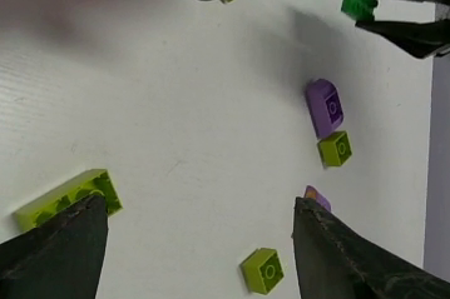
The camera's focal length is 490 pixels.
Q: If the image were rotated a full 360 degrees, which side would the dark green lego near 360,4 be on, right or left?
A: right
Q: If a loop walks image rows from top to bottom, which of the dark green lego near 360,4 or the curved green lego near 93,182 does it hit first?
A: the dark green lego
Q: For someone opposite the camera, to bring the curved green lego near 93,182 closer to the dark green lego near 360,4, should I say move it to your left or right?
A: left
